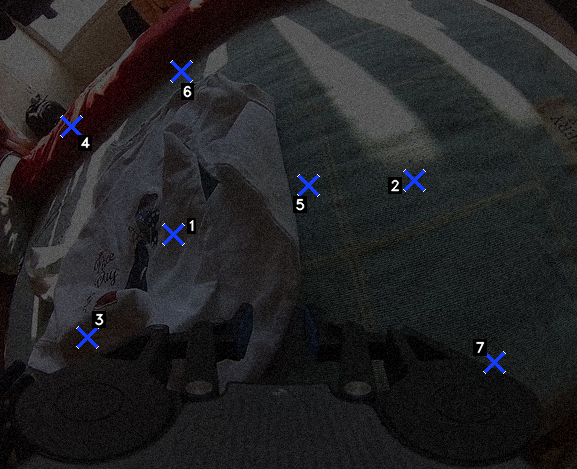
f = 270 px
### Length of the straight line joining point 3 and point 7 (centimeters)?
34.6

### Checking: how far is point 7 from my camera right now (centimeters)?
10.8

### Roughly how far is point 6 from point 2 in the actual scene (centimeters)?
61.1

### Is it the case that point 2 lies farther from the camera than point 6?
No

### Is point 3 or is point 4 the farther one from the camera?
point 4

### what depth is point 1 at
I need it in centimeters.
24.2

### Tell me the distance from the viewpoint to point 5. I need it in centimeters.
20.6

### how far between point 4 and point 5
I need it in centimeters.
95.1

